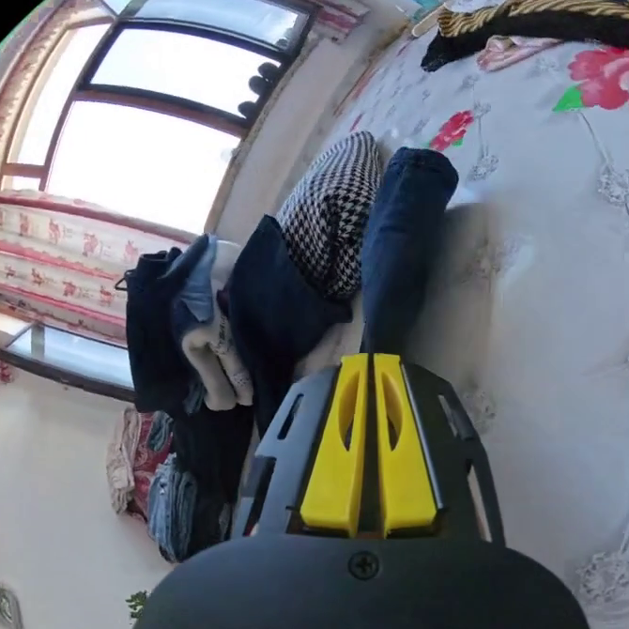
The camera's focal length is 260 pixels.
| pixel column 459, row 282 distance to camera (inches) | 7.8 |
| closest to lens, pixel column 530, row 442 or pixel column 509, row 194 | pixel column 530, row 442 |
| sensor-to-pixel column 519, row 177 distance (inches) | 6.4 |
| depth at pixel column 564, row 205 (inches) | 4.8 |
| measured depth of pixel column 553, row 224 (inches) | 5.1 |
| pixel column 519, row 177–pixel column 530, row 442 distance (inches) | 8.1 |
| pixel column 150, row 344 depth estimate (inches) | 17.7 |
